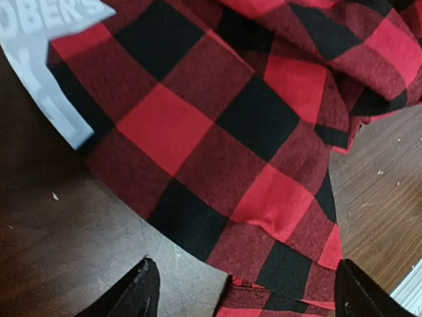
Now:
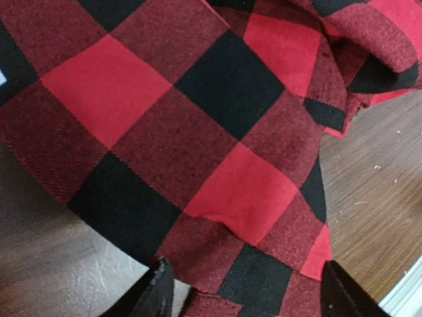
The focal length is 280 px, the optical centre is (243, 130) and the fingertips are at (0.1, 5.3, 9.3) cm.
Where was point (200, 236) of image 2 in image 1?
[244, 236]
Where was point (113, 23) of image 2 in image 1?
[162, 74]
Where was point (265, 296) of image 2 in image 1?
[291, 283]
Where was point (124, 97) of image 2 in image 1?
[179, 135]
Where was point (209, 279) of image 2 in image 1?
[250, 271]
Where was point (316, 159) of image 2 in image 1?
[326, 172]
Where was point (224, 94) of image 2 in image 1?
[254, 127]
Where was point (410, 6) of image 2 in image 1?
[401, 38]
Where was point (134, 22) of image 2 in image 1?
[179, 72]
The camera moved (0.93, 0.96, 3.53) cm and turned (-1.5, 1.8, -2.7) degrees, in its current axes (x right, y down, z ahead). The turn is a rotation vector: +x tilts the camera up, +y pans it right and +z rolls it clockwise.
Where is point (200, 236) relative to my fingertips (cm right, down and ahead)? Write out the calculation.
Same point in image 1: (244, 236)
Lens distortion: small
Without the rotation = (244, 236) rotated by (1.5, -1.8, 2.7) degrees = (230, 227)
Parallax in x = 230 - 200 = 30 px
Pixels from centre = 230 - 243 = -13 px
Depth = (focal length * move right - pixels from centre * move ahead) / parallax = (280 * 0.93 - (-13) * 3.53) / 30 = (260.4 - (-45.89)) / 30 = 306.29 / 30 = 10.2 cm
Right of the camera ~ -1.6 cm
Down from the camera ~ 4.1 cm
From the fingertips = (right, down, depth) - fingertips = (-1.6, 4.1, 10.2) - (0.1, 5.3, 9.3) = (-1.7, -1.2, 0.9) cm
Would closing now pinch that exact spot? maybe
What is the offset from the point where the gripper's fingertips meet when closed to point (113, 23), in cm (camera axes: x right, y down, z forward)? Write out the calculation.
Same point in image 1: (162, 74)
Lens distortion: too large to triangulate
Depth by eye ~ 10.3 cm
Right of the camera ~ -5.5 cm
Down from the camera ~ -4.5 cm
From the fingertips = (right, down, depth) - fingertips = (-5.5, -4.5, 10.3) - (0.1, 5.3, 9.3) = (-5.6, -9.8, 1.0) cm
Would closing now pinch that exact spot? no
